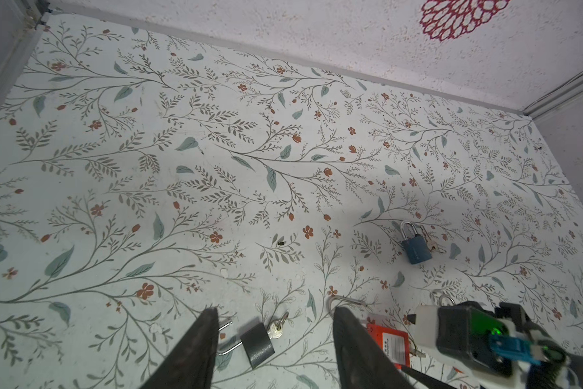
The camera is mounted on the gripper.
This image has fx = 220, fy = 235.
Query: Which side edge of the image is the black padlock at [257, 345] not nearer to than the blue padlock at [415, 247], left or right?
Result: Right.
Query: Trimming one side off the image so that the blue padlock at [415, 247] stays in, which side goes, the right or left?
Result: Left.
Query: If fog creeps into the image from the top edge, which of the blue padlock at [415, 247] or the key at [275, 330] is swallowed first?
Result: The blue padlock.
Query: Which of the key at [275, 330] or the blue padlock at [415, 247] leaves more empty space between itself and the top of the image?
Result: The key.
